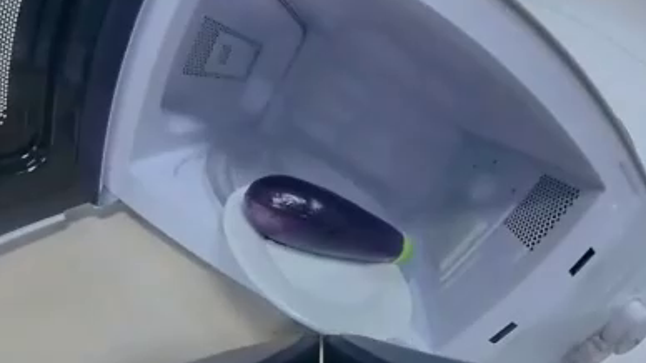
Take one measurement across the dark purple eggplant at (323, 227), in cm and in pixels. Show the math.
True size ≈ 4.2 cm
Opposite edges: (312, 256), (336, 193)
Size in pixels = √((336 − 312)² + (256 − 193)²) = 67 px
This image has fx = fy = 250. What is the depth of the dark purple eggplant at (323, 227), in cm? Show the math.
Depth = focal length × true size ÷ size in pixels = 250 × 4.2 ÷ 67 = 15.7 cm
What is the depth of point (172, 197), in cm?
16.3
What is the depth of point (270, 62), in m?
0.315
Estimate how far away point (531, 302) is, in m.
0.147
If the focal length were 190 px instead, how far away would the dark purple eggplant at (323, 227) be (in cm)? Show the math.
Depth = focal length × true size ÷ size in pixels = 190 × 4.2 ÷ 67 = 11.9 cm
